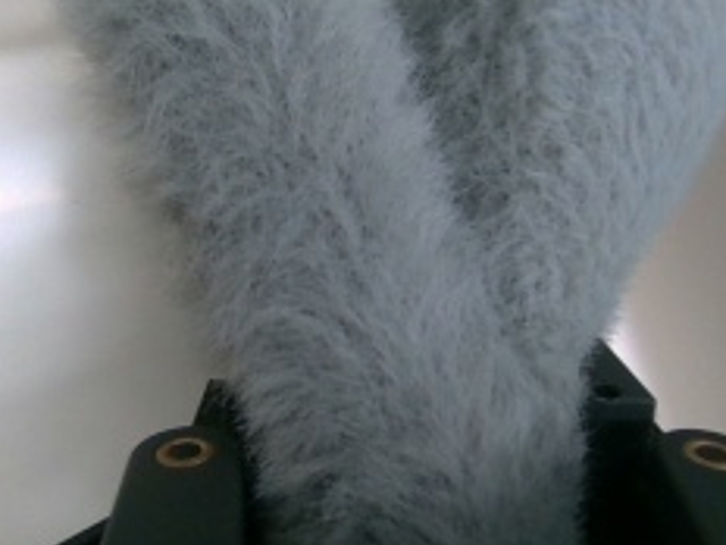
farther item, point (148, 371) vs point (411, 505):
Point (148, 371)
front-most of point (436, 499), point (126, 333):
Point (436, 499)
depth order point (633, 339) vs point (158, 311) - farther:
Point (633, 339)
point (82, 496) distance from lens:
142 mm
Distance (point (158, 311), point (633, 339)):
135 mm
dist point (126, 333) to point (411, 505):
100 mm
